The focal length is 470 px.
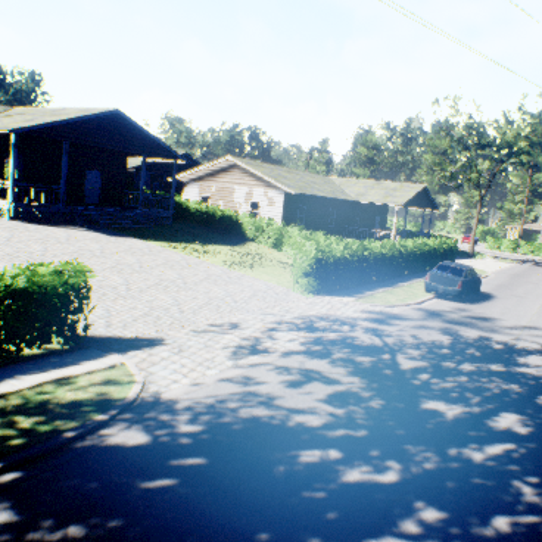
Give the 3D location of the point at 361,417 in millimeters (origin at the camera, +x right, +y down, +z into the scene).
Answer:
(1729, 2726, 8792)

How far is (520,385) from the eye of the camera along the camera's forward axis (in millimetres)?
11015

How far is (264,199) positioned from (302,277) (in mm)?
17313

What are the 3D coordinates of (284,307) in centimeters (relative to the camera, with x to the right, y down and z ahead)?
(59, 129, 1728)

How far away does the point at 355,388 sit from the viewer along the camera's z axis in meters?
10.2

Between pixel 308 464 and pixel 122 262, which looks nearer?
pixel 308 464

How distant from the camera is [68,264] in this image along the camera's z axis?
38.0 feet

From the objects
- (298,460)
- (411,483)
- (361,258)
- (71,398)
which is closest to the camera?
(411,483)

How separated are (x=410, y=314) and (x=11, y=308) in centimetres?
1300

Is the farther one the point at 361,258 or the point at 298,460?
the point at 361,258

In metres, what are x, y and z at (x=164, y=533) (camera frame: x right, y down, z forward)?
(-1.16, 2.96, 5.70)

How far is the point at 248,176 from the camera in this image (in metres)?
36.4

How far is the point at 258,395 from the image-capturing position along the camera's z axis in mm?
9518

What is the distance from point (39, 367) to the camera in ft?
33.0

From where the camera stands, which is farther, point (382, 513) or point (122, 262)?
point (122, 262)

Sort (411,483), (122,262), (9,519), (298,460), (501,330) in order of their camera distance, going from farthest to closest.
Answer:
(122,262), (501,330), (298,460), (411,483), (9,519)

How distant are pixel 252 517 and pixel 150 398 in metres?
3.75

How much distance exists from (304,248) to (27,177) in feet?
63.6

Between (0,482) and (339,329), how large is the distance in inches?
392

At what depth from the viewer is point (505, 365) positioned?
12.4m

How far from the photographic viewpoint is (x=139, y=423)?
817 centimetres

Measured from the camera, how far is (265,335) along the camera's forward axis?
1344 centimetres

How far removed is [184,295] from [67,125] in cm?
1465
